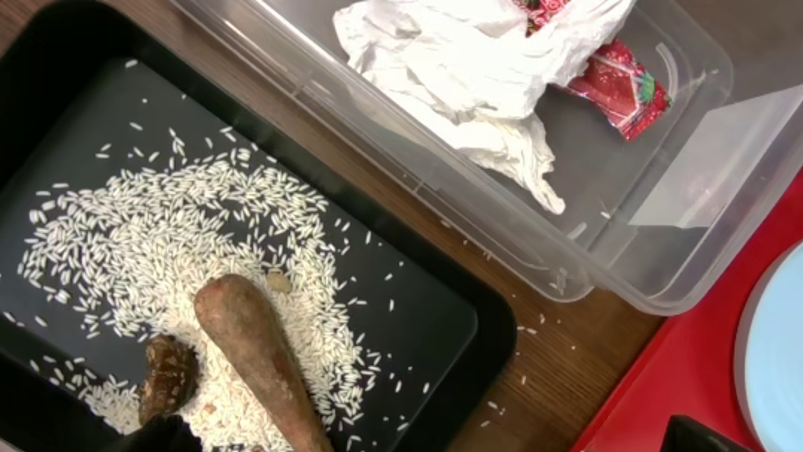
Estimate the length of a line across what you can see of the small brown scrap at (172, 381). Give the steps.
True span: about 2.5 cm
Edge pixels: (146, 377), (197, 386)
Span in the image = sqrt((197 - 146)^2 + (386 - 377)^2) = 52 px
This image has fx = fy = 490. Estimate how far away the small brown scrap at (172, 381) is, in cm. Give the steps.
Depth = focal length * true span / span in the image = 490 * 2.5 / 52 = 23.6 cm
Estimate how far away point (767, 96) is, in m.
0.230
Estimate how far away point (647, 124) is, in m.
0.277
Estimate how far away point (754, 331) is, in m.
0.307
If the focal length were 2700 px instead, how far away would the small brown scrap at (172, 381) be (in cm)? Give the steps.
Depth = focal length * true span / span in the image = 2700 * 2.5 / 52 = 129.8 cm
